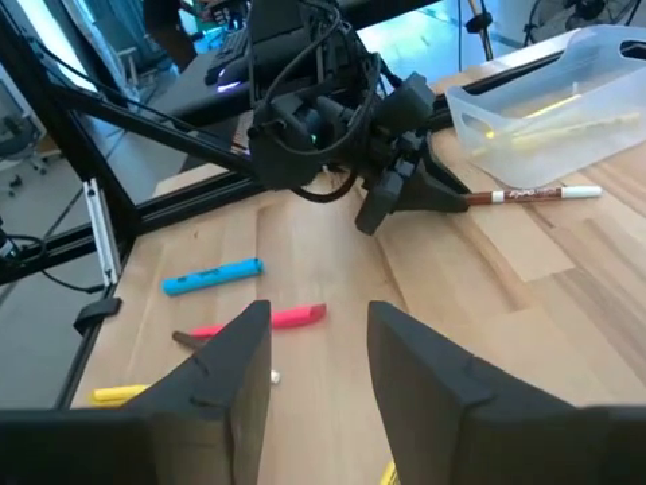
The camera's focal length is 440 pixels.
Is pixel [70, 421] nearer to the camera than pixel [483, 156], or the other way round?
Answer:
pixel [70, 421]
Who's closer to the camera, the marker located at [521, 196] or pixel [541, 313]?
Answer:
pixel [541, 313]
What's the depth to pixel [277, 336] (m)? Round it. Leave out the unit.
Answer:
0.39
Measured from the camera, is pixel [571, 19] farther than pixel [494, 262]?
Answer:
yes
